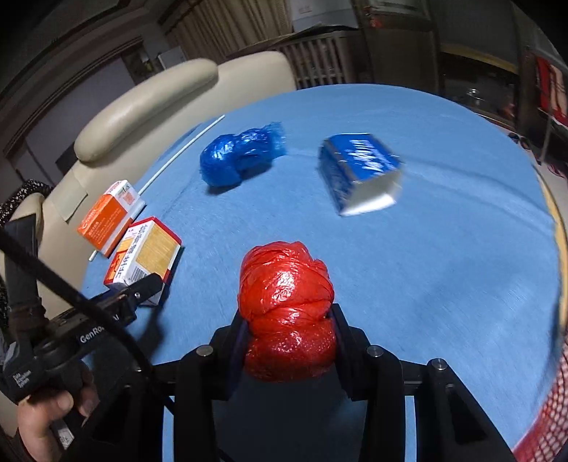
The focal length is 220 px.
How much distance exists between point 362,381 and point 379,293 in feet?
0.308

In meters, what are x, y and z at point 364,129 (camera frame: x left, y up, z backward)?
(-0.125, 0.162, -0.310)

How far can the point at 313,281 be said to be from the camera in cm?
10.1

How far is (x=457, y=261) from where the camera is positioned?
13.4 cm

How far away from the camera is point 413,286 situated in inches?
5.36

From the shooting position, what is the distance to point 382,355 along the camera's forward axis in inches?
2.61

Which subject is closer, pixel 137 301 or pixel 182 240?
pixel 137 301

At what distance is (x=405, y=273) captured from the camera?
0.145 m

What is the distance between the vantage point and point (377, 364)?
6.2 cm

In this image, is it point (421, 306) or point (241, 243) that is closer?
point (421, 306)

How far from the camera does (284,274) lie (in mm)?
100

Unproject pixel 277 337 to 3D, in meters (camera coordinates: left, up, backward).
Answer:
(0.003, -0.044, -0.085)

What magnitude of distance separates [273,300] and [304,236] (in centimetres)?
11.0

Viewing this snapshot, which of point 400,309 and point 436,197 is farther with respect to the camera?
point 436,197

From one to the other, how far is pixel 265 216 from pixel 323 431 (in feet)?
0.654

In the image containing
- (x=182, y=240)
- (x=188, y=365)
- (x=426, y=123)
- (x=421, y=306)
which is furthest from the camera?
(x=426, y=123)

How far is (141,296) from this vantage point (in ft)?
0.482

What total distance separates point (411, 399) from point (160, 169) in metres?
0.600

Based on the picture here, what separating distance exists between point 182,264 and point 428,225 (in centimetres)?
24.7

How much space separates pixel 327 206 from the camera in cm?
21.7

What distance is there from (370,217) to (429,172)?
10.3cm

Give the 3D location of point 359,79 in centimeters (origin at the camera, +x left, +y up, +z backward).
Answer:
(-69.9, 144.1, -166.2)

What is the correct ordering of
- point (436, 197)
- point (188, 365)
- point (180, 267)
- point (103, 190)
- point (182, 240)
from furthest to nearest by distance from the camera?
point (103, 190)
point (182, 240)
point (180, 267)
point (436, 197)
point (188, 365)
